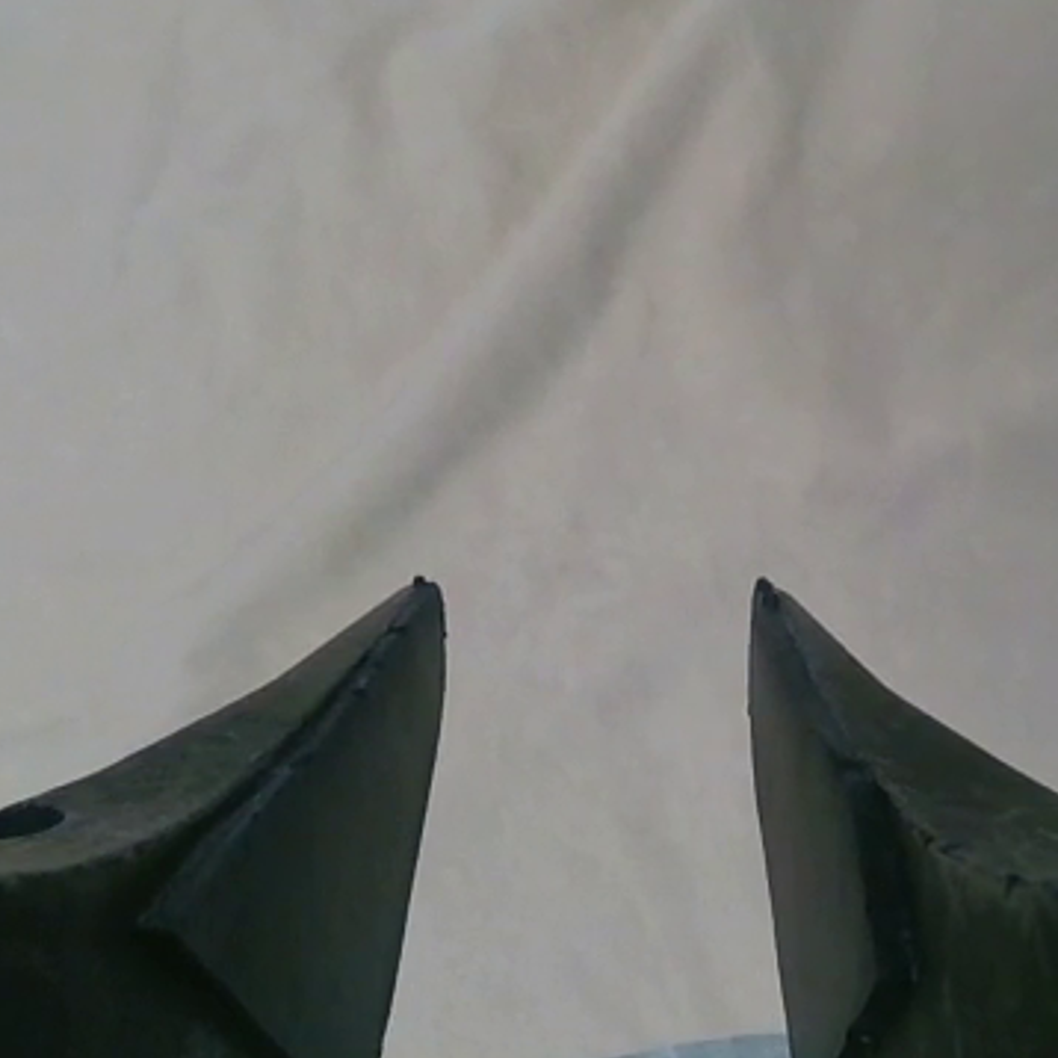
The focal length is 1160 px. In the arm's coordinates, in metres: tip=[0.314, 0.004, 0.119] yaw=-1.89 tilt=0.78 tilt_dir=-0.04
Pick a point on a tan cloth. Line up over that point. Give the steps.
Tan cloth: pixel (237, 199)
Going straight down, the gripper lands at: (746, 490)
Error right in the image ≈ -0.123 m
Error up in the image ≈ 0.066 m
Image right, in the arm's axes = (cos(yaw), sin(yaw)) = (cos(-1.89), sin(-1.89)) = (-0.314, -0.949)
Image up, in the arm's axes = (-sin(yaw), cos(yaw)) = (0.949, -0.314)
Move = error right × image right + error up × image up = -0.123 × (-0.314, -0.949) + 0.066 × (0.949, -0.314) = (0.101, 0.096) m
Target = tip + move = (0.314, 0.004) + (0.101, 0.096) = (0.415, 0.100) m
Distance to move = √(0.101² + 0.096²) = 0.139 m
Lined up before the move (within 0.02 m)? 0.139 ≥ 0.02, so no
